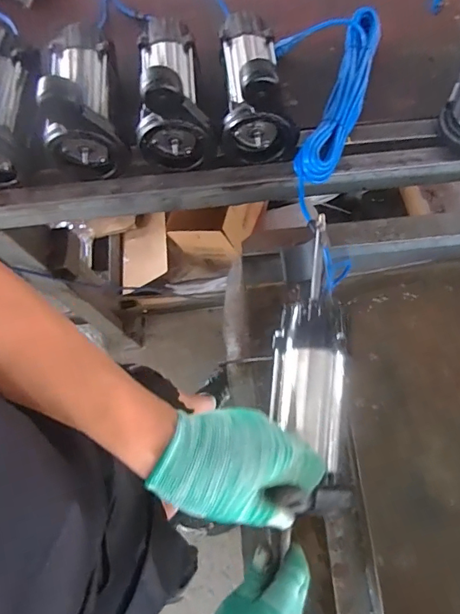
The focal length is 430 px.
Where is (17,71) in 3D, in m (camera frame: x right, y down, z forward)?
(-0.324, -0.365, 0.748)

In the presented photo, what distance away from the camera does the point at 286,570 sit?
1.359 feet

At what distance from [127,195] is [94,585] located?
55.3cm

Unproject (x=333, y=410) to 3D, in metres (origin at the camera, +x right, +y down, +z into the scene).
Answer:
(0.118, 0.117, 0.464)

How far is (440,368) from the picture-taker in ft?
2.180

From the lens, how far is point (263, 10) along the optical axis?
2.837 ft

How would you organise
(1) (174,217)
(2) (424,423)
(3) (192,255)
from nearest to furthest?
1. (2) (424,423)
2. (1) (174,217)
3. (3) (192,255)

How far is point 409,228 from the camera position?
2.129ft

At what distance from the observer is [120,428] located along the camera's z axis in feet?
1.039

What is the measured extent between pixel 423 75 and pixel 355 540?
2.583 feet

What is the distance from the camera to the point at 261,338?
723 millimetres

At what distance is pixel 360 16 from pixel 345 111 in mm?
201

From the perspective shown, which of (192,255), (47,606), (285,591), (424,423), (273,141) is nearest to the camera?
(47,606)

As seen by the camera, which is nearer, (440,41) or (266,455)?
(266,455)

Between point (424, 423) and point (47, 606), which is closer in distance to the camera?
point (47, 606)

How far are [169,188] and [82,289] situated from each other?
37.1cm

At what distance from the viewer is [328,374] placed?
47.2 cm

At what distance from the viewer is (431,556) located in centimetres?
62.9

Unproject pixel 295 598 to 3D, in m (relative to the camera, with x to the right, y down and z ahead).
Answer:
(0.066, 0.288, 0.400)

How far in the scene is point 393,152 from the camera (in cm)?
69.9

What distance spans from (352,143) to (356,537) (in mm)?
608

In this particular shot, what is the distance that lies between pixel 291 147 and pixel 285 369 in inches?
16.14

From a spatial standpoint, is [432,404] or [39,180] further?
[39,180]
